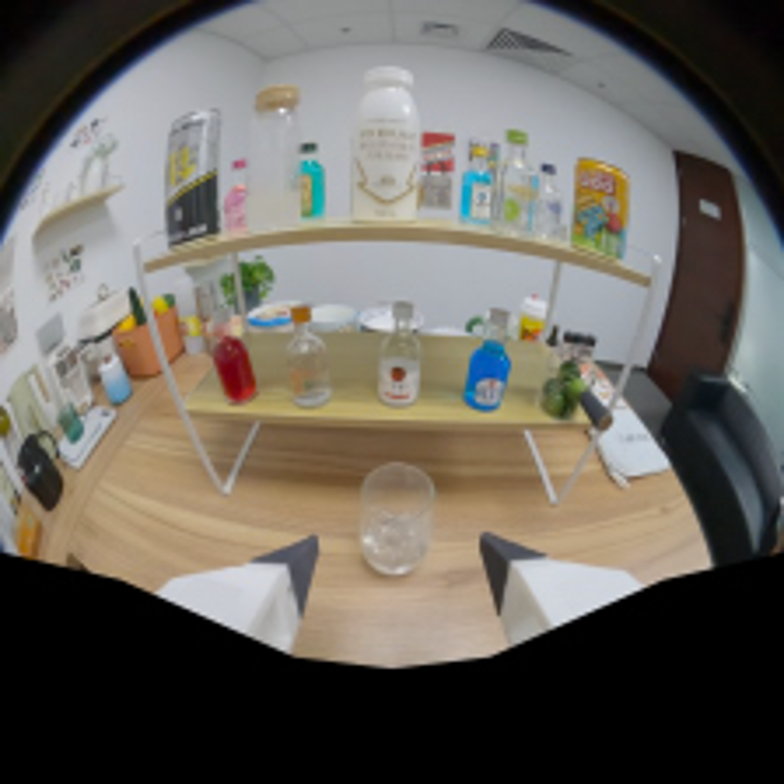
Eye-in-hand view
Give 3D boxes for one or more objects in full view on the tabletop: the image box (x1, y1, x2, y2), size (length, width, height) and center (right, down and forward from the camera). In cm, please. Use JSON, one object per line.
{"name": "clear drinking glass", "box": [360, 462, 434, 574], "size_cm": [6.9, 6.2, 13.4], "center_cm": [0.3, 13.8, 28.0]}

